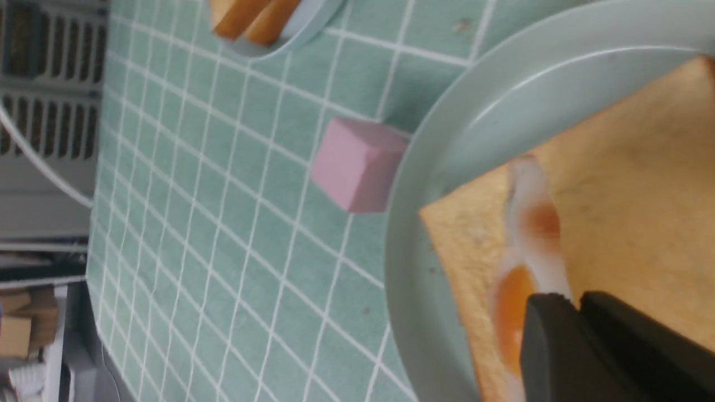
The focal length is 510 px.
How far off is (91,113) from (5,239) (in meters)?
0.181

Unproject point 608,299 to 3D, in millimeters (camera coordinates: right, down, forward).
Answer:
(49, 18, 103)

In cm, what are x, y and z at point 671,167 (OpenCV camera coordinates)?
(9.1, -1.3, 15.3)

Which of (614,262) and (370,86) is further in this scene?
(370,86)

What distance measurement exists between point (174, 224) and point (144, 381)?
182mm

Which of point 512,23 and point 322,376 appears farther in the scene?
point 322,376

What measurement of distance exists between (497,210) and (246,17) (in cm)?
20.6

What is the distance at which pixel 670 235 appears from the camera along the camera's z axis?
152mm

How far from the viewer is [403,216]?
23.9 centimetres

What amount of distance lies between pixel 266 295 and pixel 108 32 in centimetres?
43.0

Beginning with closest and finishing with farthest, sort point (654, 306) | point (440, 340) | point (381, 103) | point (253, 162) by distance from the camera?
point (654, 306) → point (440, 340) → point (381, 103) → point (253, 162)

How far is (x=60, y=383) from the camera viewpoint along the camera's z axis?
6.850 feet

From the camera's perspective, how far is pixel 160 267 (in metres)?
0.496

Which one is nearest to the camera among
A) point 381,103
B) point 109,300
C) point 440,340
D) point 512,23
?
point 512,23

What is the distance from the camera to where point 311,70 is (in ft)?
1.039

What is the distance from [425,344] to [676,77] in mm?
147

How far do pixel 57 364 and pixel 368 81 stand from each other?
2243 millimetres

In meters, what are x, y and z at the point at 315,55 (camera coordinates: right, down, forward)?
(-0.033, -0.096, 0.315)

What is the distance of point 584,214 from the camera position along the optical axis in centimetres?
17.2

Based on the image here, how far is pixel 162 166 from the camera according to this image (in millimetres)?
489

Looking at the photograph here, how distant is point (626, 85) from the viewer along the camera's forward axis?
0.176m

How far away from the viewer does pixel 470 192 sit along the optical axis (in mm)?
203

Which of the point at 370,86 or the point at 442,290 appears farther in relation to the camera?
the point at 370,86
